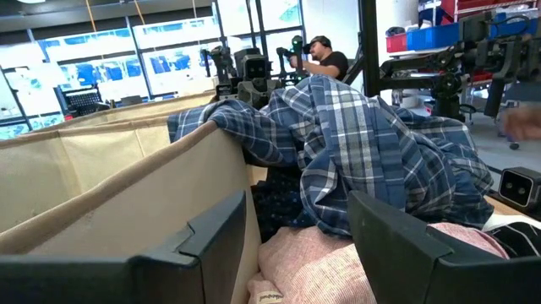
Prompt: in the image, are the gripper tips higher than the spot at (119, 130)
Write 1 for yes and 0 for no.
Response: 0.

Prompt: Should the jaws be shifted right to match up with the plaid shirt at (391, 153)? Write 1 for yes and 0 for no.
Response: 1

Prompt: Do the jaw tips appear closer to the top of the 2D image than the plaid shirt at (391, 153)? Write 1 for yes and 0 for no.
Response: 0.

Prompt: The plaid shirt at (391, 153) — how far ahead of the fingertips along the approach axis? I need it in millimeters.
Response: 166 mm along the approach axis.

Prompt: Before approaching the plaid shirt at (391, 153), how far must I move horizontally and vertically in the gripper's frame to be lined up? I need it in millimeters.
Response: Shift 110 mm right and 38 mm down.

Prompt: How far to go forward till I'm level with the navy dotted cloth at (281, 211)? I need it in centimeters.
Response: Roughly 19.5 cm.

